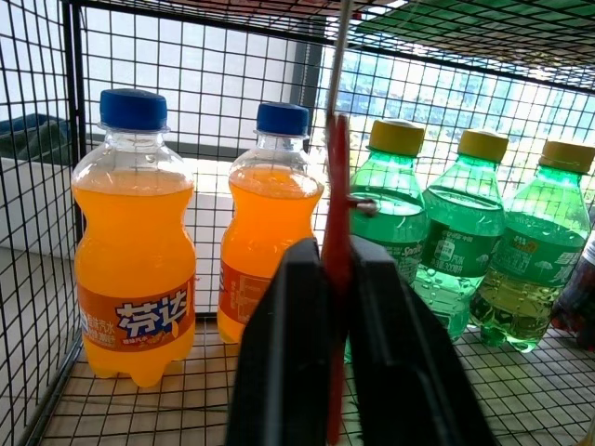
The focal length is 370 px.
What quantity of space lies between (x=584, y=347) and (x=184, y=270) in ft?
1.129

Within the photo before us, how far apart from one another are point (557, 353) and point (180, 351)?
30.4 centimetres

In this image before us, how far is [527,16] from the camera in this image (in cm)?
13.9

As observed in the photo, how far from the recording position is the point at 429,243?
0.250 metres

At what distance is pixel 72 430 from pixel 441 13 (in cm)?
26.2

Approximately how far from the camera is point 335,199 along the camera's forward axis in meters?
0.076

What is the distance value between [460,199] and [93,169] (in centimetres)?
21.9

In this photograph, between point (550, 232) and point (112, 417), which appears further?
point (550, 232)

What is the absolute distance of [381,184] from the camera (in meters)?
0.213

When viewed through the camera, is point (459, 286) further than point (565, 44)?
Yes

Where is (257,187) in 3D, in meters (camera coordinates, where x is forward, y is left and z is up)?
(0.208, 0.022, 0.021)

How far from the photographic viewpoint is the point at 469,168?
0.248 m

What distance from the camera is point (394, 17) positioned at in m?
0.183

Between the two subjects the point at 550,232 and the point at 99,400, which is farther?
the point at 550,232

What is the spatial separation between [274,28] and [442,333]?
272 mm

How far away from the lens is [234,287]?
222mm

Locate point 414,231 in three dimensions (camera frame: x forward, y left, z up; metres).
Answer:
(0.211, -0.067, -0.005)

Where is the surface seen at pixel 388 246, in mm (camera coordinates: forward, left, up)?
(208, -52, -13)

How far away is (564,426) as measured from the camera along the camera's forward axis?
8.92 inches

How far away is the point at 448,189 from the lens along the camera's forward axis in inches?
9.85
